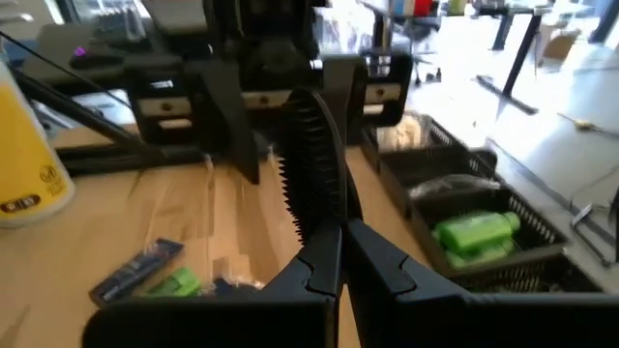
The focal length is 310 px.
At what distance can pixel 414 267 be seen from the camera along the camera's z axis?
69mm

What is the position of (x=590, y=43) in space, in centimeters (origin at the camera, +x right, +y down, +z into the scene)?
(380.5, -181.5, 432.6)

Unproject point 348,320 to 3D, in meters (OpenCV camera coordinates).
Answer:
(0.035, 0.156, 0.333)

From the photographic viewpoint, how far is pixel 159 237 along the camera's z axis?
0.418 metres

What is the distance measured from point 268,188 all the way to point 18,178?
0.323m

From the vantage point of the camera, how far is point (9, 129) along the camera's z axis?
37.4 centimetres

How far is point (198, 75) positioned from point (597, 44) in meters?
5.964

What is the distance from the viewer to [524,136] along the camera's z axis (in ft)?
7.679

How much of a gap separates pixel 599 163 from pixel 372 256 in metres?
2.708

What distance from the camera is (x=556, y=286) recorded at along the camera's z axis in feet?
1.129

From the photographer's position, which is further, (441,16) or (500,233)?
(441,16)

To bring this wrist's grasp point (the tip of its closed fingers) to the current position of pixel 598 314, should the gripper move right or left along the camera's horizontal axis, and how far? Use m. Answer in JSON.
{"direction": "right", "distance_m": 0.022}

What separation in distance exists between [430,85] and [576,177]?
1606 millimetres

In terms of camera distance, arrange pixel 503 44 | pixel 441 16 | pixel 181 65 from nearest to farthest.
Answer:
pixel 181 65 < pixel 441 16 < pixel 503 44

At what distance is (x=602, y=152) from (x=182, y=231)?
2794 mm

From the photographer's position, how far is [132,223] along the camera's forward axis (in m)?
0.437

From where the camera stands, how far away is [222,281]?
350mm

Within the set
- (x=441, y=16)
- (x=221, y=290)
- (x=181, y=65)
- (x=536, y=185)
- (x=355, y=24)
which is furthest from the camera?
(x=355, y=24)

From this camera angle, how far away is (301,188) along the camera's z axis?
133mm

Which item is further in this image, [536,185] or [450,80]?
[450,80]

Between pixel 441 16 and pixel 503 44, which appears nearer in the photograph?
pixel 441 16

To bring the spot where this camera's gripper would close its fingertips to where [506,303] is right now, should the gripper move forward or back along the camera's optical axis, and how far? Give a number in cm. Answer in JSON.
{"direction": "back", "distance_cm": 7.4}

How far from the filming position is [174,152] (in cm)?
53.8

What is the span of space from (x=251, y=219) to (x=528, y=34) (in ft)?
10.130

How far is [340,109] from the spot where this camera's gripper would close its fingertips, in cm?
8.4

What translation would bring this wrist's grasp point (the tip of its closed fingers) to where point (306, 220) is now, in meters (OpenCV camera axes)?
(-0.015, 0.001, 0.022)

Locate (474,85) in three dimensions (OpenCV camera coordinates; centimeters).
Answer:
(160.1, -89.3, 316.2)
